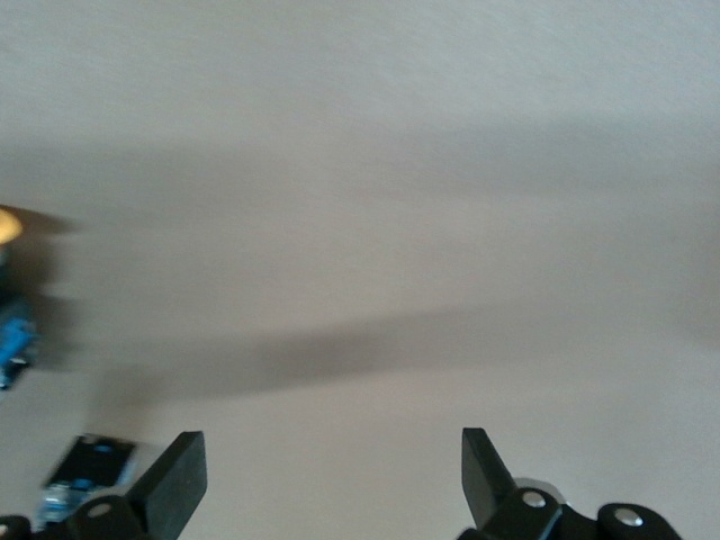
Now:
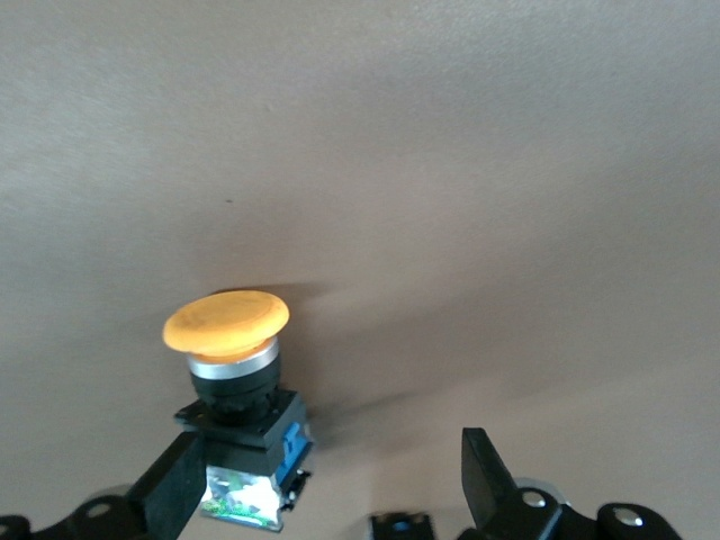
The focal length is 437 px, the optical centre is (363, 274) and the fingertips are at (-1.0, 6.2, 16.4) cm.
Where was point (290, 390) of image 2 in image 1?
[16, 292]
